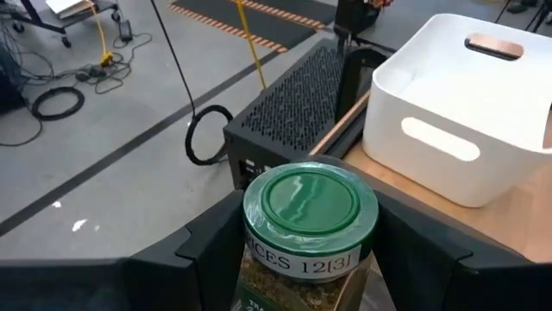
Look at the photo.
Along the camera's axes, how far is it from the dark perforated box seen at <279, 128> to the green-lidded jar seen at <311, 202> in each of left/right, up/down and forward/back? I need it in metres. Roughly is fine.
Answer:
0.01 m to the right / 0.09 m down / 0.61 m back.
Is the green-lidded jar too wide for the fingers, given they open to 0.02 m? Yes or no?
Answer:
Yes.
